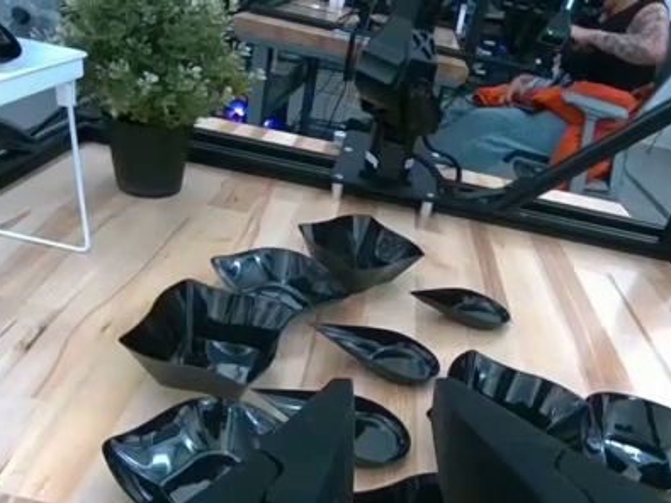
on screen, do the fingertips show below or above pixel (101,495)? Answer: above
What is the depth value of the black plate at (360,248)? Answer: 51.4 centimeters
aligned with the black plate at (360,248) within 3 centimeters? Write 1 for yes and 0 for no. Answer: 0
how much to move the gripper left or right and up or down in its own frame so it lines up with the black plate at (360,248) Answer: 0.2 centimeters to the right and 6.5 centimeters down
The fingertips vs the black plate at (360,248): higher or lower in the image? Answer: lower
